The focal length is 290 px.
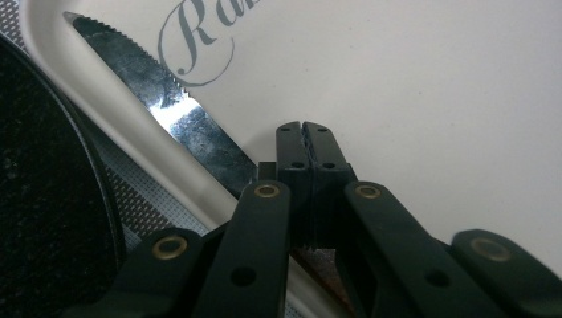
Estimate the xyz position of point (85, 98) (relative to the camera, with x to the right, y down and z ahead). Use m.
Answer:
(-0.065, -0.020, 0.095)

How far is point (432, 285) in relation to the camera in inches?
1.89

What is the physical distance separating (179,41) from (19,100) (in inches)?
2.13

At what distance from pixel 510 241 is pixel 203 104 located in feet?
0.33

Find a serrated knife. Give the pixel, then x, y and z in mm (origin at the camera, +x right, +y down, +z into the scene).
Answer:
(157, 102), at (-46, -21, 107)

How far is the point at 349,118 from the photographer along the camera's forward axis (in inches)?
4.50

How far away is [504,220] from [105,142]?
0.16 metres

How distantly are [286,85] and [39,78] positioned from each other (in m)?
0.08

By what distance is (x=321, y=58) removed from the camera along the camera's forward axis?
0.12 m

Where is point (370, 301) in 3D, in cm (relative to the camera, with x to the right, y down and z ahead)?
(2.0, 3.2, 6.5)

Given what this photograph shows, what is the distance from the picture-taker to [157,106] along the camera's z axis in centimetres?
10.7

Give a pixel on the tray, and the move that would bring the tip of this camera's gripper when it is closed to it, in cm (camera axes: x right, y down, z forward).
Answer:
(423, 93), offset (4.9, -2.9, 0.8)

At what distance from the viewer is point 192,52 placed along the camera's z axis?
111 millimetres

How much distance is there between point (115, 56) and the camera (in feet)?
0.35

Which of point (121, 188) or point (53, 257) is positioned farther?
point (121, 188)

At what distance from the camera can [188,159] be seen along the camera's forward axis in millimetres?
106

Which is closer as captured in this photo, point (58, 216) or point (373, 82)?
point (58, 216)

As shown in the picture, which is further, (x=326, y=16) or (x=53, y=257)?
(x=326, y=16)

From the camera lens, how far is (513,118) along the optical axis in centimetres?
12.2
